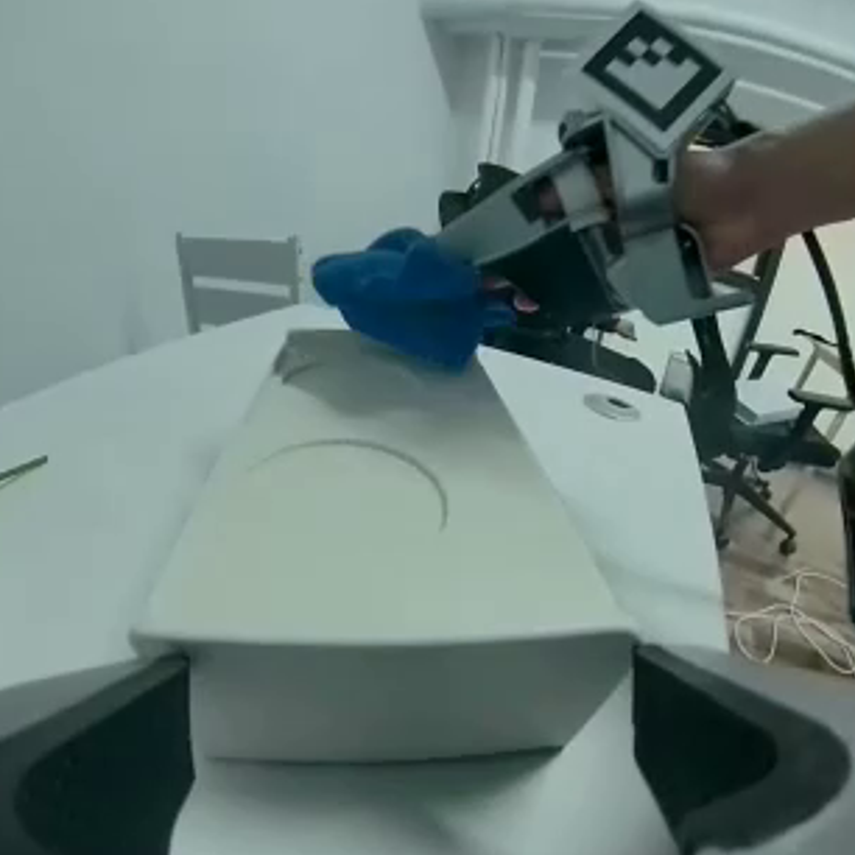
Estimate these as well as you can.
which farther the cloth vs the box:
The cloth.
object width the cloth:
66 mm.
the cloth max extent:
99 mm.
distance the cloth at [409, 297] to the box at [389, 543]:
153 mm.
